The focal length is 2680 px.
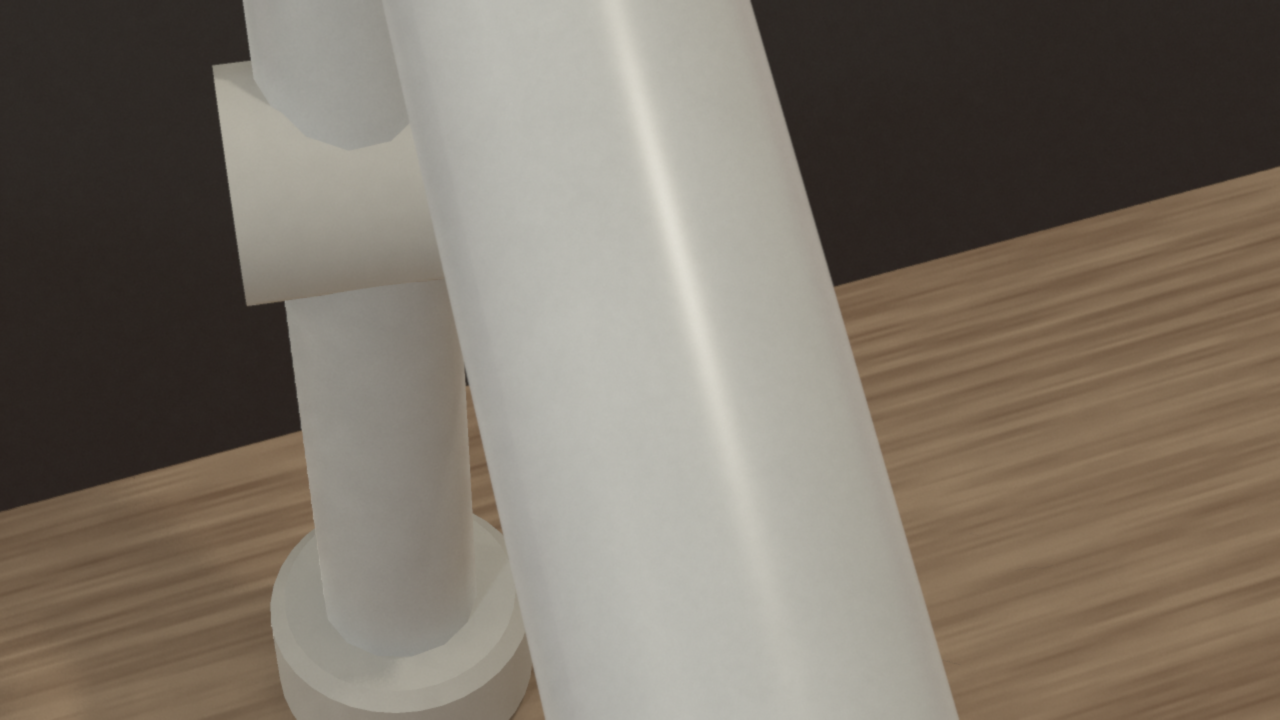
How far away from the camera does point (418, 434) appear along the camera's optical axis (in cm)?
62.2

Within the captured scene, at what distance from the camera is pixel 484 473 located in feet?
2.527

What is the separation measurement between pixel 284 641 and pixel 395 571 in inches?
2.01

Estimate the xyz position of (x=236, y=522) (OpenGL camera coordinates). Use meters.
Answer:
(-0.114, -0.046, -0.758)

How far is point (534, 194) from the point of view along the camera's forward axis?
0.271 meters

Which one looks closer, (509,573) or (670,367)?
(670,367)

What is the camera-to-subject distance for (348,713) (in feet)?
2.252

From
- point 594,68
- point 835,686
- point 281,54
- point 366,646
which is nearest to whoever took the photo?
point 835,686

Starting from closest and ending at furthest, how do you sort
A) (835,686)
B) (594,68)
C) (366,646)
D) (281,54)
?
(835,686), (594,68), (281,54), (366,646)

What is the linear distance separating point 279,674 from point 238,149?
21.1cm

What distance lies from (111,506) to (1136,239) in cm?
32.2

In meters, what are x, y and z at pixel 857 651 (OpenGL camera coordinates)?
(0.020, -0.027, -0.252)

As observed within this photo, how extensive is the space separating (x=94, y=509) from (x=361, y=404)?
0.588 ft

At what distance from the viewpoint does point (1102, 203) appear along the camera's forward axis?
1.421 m

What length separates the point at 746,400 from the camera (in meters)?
0.260

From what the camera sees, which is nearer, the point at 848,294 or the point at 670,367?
the point at 670,367

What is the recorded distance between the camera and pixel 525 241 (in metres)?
0.270

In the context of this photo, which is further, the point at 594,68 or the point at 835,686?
the point at 594,68

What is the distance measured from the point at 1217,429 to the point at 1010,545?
77 millimetres

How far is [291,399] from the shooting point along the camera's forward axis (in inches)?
51.41

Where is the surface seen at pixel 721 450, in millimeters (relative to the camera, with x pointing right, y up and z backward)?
(8, -9, -257)

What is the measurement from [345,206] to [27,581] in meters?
0.238

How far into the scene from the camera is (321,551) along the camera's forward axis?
670 mm
